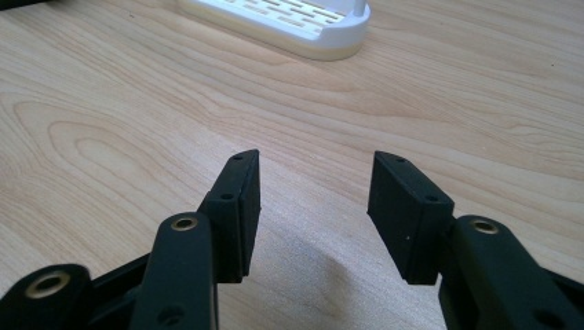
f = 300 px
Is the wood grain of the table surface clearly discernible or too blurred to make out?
Clearly discernible

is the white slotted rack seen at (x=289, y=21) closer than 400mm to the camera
Yes

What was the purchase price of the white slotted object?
The purchase price cannot be determined from the photograph.

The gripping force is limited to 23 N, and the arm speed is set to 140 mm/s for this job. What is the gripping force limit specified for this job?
The gripping force limit specified for this job is 23 N.

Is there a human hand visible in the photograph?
No, there is not.

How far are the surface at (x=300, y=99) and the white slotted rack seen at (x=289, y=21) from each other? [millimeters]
77mm

